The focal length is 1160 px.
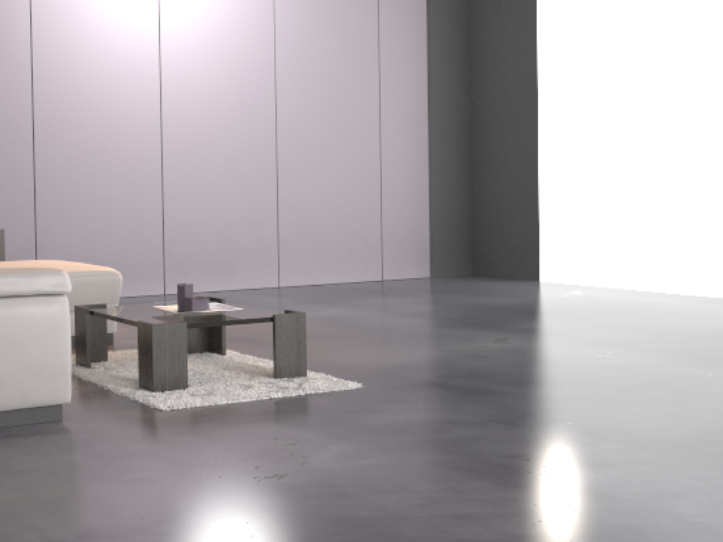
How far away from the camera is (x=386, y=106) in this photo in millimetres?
9792

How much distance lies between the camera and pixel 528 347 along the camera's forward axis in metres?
5.84

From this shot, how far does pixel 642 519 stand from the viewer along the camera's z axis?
9.47ft

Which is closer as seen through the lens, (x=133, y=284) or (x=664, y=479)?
(x=664, y=479)

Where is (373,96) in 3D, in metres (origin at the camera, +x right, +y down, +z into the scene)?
(0.10, -1.46, 9.72)

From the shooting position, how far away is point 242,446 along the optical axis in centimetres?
364

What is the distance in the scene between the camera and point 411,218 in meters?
10.00

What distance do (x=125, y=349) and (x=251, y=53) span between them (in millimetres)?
3885

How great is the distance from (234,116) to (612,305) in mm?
3230

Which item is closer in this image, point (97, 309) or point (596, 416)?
point (596, 416)

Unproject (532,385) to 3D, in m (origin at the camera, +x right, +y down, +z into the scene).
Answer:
(0.68, 0.45, 4.75)

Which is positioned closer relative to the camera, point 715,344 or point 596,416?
point 596,416

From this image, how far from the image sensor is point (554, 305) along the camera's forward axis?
25.6 ft

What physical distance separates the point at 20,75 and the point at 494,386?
4813mm

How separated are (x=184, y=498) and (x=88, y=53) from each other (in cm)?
591

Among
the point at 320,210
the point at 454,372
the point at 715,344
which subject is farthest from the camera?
the point at 320,210

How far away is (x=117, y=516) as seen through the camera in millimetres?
2874

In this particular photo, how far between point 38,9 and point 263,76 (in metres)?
1.88

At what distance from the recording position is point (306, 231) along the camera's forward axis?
30.9 ft

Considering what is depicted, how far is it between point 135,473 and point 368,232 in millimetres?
6552

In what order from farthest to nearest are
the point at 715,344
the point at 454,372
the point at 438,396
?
the point at 715,344, the point at 454,372, the point at 438,396

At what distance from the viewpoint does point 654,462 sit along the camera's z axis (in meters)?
3.46

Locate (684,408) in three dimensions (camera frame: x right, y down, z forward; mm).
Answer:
(1138, 485, 4262)
